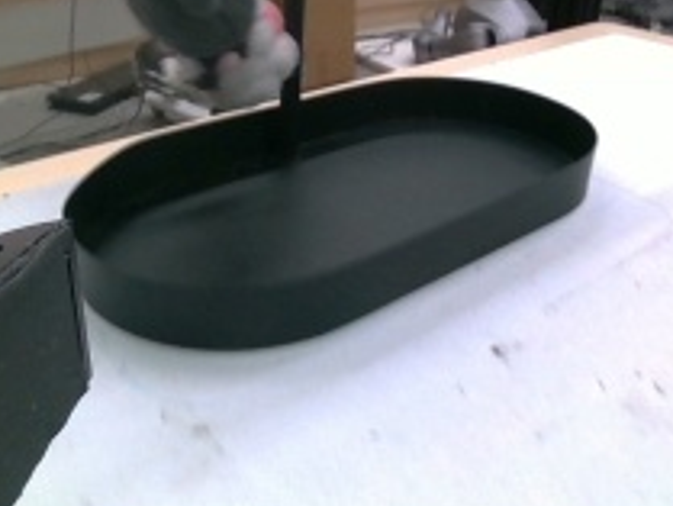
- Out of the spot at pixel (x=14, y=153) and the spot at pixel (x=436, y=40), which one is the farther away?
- The spot at pixel (x=436, y=40)
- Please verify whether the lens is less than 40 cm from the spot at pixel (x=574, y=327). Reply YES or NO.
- YES
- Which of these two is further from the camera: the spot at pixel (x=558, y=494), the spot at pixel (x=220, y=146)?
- The spot at pixel (x=220, y=146)
